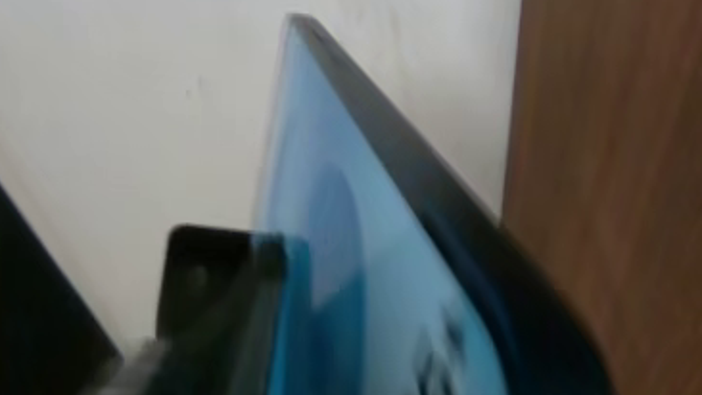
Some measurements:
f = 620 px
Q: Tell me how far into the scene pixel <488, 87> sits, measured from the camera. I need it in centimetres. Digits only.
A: 49.5
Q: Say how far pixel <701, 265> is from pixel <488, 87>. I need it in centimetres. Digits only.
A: 20.1
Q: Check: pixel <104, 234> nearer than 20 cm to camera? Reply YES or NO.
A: NO.
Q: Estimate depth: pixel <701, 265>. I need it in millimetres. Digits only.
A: 362
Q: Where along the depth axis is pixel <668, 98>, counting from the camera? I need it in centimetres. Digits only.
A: 33.9
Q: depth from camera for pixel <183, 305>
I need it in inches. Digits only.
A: 9.0
